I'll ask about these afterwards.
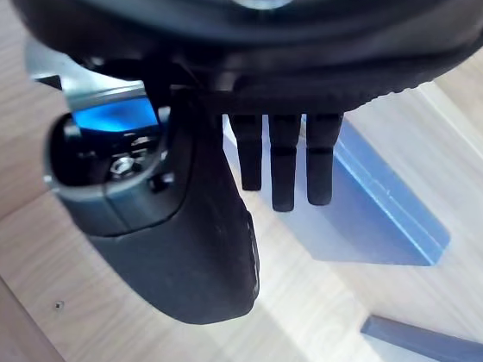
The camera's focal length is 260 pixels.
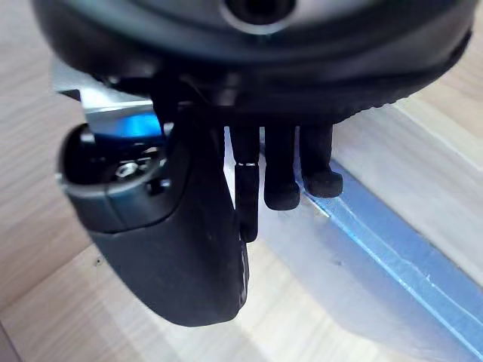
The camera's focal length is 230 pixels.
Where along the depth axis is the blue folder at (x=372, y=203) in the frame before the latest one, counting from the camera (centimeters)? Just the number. 21
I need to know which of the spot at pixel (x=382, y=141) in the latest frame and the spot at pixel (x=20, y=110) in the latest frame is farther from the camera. spot at pixel (x=20, y=110) in the latest frame
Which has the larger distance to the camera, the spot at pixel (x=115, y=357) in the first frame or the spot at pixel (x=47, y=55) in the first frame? spot at pixel (x=115, y=357) in the first frame
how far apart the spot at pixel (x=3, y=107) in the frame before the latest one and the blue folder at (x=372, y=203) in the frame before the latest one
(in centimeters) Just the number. 35
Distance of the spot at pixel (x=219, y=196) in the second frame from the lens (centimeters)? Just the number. 7
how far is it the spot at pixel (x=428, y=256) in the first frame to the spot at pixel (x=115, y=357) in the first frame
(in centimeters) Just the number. 41
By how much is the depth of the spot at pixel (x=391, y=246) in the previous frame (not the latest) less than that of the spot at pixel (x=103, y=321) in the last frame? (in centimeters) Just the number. 12
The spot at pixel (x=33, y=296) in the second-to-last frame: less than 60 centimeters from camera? yep
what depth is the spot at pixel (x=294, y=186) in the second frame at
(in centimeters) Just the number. 13
